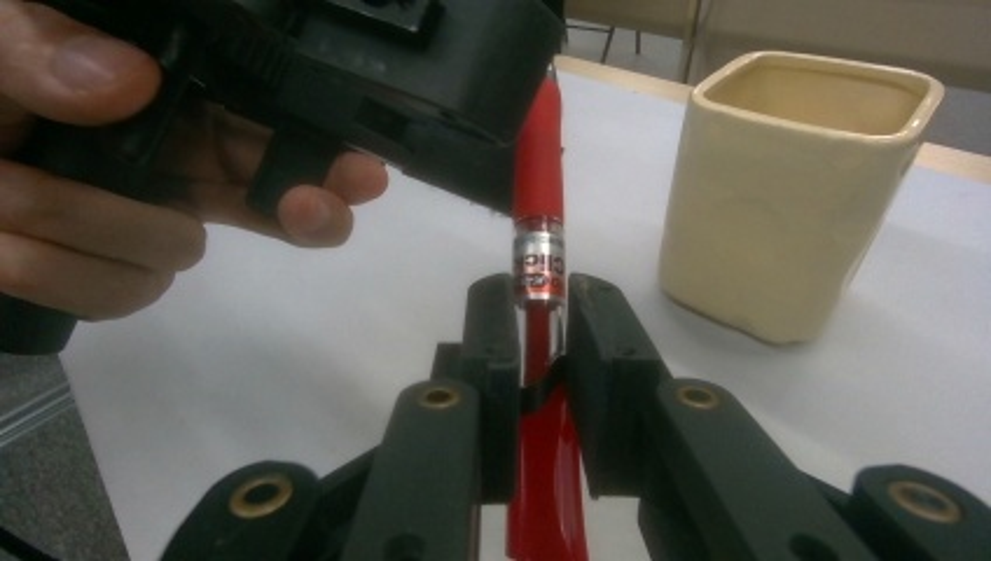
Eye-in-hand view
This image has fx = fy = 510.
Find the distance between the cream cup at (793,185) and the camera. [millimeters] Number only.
196
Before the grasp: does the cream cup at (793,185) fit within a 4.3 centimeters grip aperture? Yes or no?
no
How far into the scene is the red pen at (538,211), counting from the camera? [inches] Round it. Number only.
4
